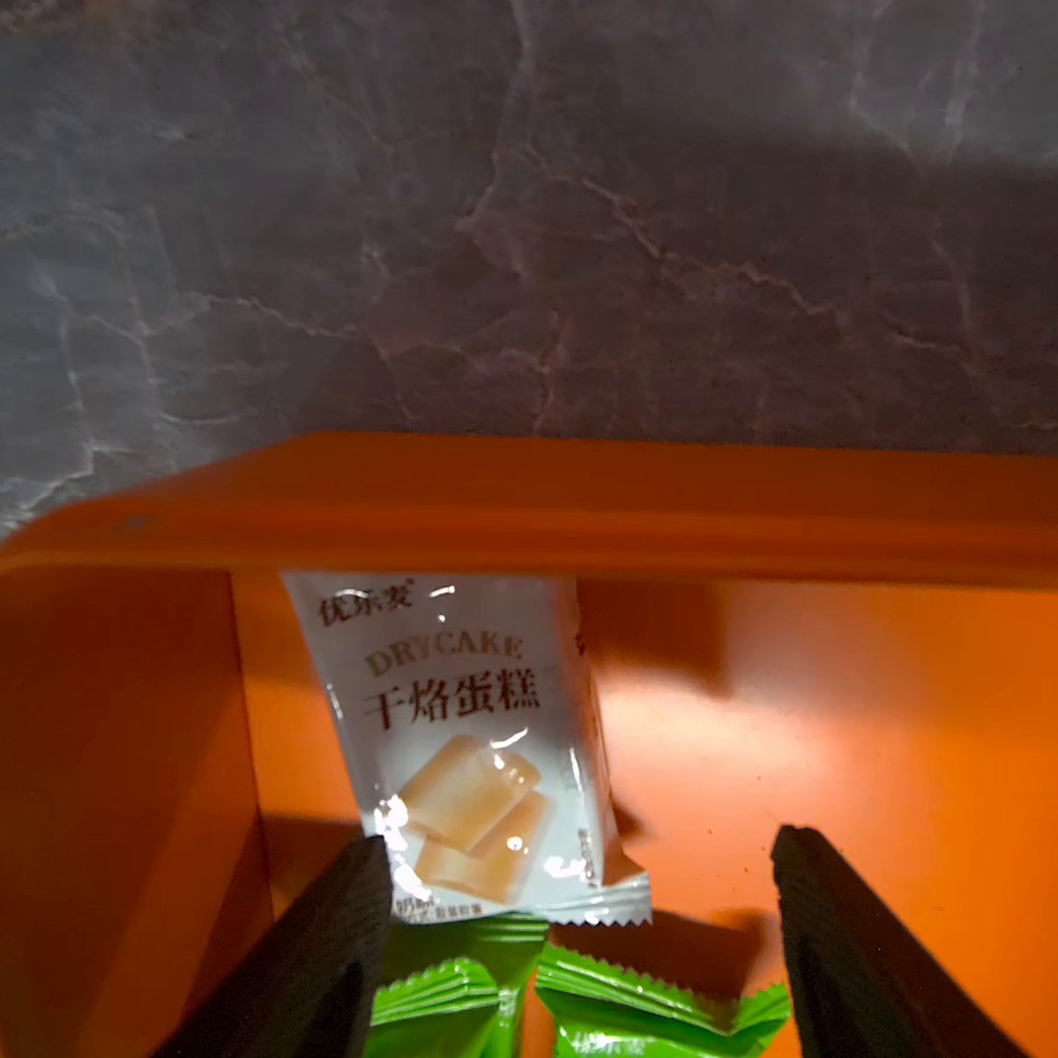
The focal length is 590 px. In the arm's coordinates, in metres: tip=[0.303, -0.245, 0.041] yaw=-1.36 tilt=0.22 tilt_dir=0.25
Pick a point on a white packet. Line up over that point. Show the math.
White packet: pixel (474, 732)
Where the gripper would land: (585, 806)
Offset right in the image ≈ -0.018 m
Offset up in the image ≈ 0.016 m
Image right, in the arm's axes = (cos(yaw), sin(yaw)) = (cos(-1.36), sin(-1.36)) = (0.209, -0.978)
Image up, in the arm's axes = (-sin(yaw), cos(yaw)) = (0.978, 0.209)
Move = offset right × image right + offset up × image up = -0.018 × (0.209, -0.978) + 0.016 × (0.978, 0.209) = (0.012, 0.021) m
Target = tip + move = (0.303, -0.245) + (0.012, 0.021) = (0.315, -0.224) m
Length of the move = √(0.012² + 0.021²) = 0.024 m
Already lined up (within 0.02 m)? 0.024 ≥ 0.02, so no
